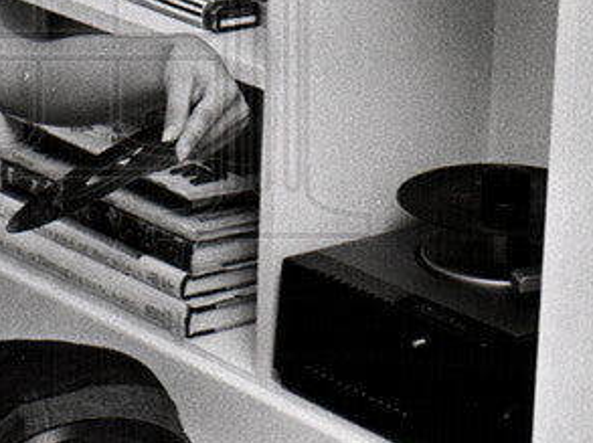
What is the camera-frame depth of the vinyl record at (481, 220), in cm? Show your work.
Edges: (397, 202), (546, 202)
Actual size across the line of sight ~ 11.4 cm
Apparent size = 546 - 397 = 149 px
Focal length ~ 2420 px
Distance = focal length * actual size / apparent size = 2420 * 11.4 / 149 = 185.2 cm
